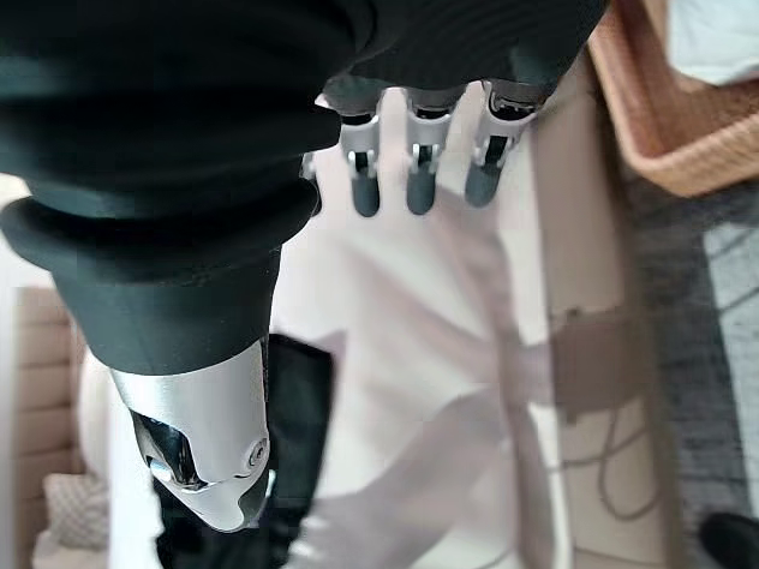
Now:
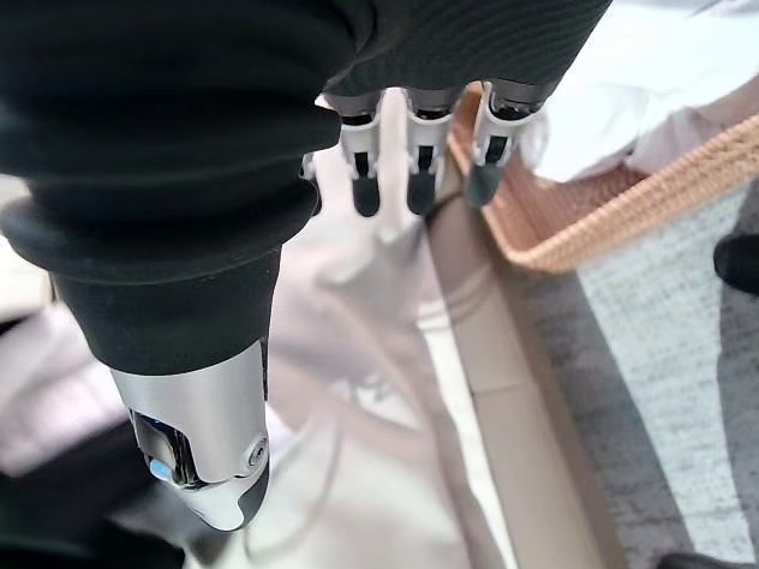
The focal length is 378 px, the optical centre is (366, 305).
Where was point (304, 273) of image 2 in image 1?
[391, 160]
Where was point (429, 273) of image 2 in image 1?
[526, 180]
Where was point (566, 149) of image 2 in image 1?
[729, 40]
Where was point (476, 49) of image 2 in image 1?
on the gripper
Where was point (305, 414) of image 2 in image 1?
[375, 306]
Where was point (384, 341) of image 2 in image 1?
[465, 247]
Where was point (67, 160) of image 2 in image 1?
on the gripper
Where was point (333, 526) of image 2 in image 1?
[390, 411]
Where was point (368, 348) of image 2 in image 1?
[446, 251]
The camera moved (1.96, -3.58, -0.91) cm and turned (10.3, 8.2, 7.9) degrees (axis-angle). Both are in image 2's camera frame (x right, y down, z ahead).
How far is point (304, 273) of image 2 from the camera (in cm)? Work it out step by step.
Same point in image 1: (391, 160)
Lens distortion: small
With the camera's turn undone = (391, 160) rotated by (-10.3, -8.2, -7.9) degrees = (322, 235)
Disparity in y = 235 - 273 = -38 px
Pixels from centre = 235 - 305 = -70 px
Depth = (focal length * move down - pixels from centre * move ahead) / disparity = (378 * (-3.58) - (-70) * (-0.91)) / (-38) = (-1353.24 - 63.7) / (-38) = -1416.94 / (-38) = 37.3 cm
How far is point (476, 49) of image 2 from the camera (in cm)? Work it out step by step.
Same point in image 1: it moves with the camera, so can't triangulate
Estimated depth ~ 8.1 cm
